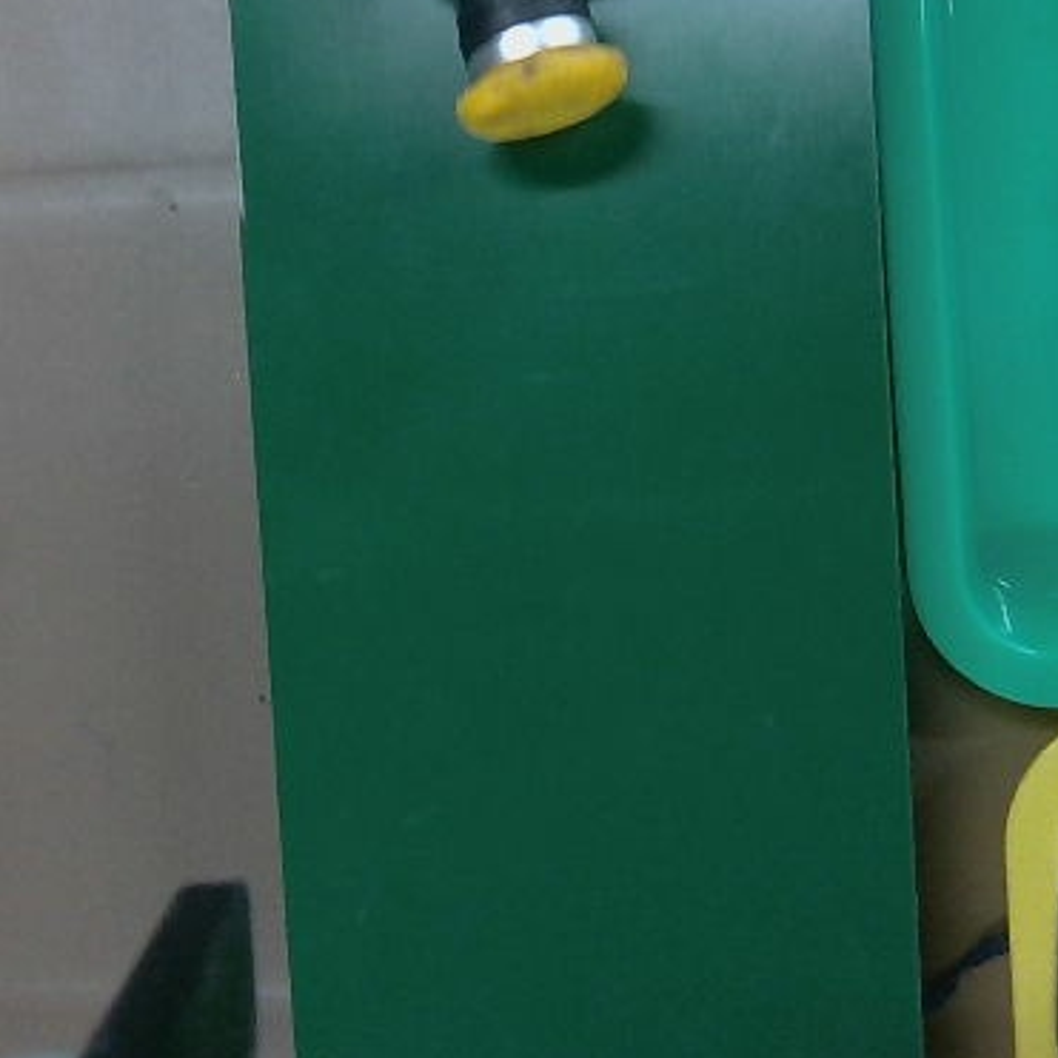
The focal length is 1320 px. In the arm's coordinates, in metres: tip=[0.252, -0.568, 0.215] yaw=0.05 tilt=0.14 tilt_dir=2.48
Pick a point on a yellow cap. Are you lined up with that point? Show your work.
Yellow cap: pixel (534, 95)
Where the gripper would land: (673, 683)
Offset right in the image ≈ -0.027 m
Offset up in the image ≈ 0.130 m
Image right, in the arm's axes = (cos(yaw), sin(yaw)) = (cos(0.05), sin(0.05)) = (0.999, 0.050)
Image up, in the arm's axes = (-sin(yaw), cos(yaw)) = (-0.050, 0.999)
Move = offset right · image right + offset up · image up = -0.027 · (0.999, 0.050) + 0.130 · (-0.050, 0.999) = (-0.033, 0.129) m
Goal = tip + move = (0.252, -0.568) + (-0.033, 0.129) = (0.219, -0.439) m
Distance to move = √((-0.033)² + 0.129²) = 0.133 m
Lined up (within 0.02 m)? 0.133 ≥ 0.02, so no
